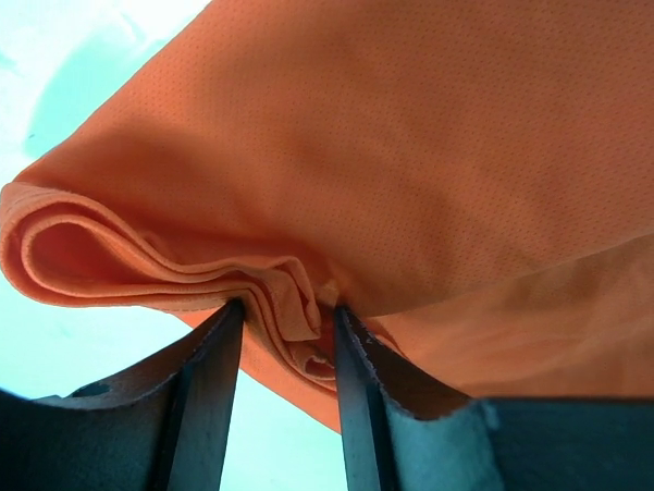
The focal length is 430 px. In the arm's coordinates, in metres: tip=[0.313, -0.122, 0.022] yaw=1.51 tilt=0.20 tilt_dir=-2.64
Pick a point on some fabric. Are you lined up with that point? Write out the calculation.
Fabric: at (432, 166)
Where the gripper would land: (287, 314)
Gap right in the image ≈ 0.039 m
Gap up in the image ≈ 0.057 m
Image right, in the arm's axes = (cos(yaw), sin(yaw)) = (cos(1.51), sin(1.51)) = (0.061, 0.998)
Image up, in the arm's axes = (-sin(yaw), cos(yaw)) = (-0.998, 0.061)
Move = gap right * image right + gap up * image up = 0.039 * (0.061, 0.998) + 0.057 * (-0.998, 0.061) = (-0.055, 0.042) m
Target = tip + move = (0.313, -0.122) + (-0.055, 0.042) = (0.258, -0.080) m
Distance to move = sqrt((-0.055)^2 + 0.042^2) = 0.069 m
Lined up (within 0.02 m)? 0.069 >= 0.02, so no
